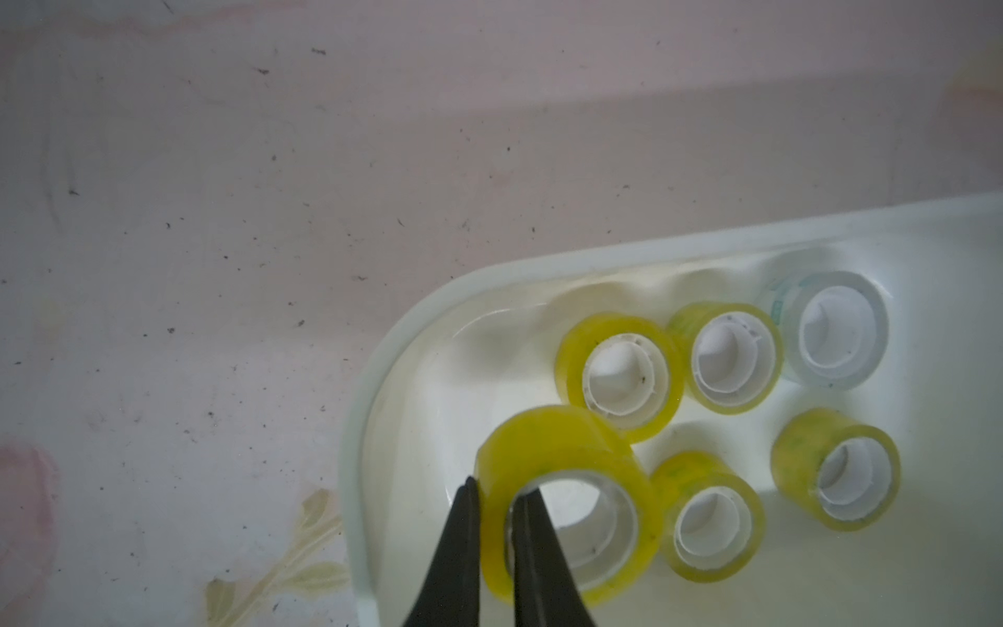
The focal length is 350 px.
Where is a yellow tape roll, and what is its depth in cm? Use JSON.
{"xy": [809, 468], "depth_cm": 15.1}
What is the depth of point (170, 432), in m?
0.146
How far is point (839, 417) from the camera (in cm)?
15.8
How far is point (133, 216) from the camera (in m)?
0.137
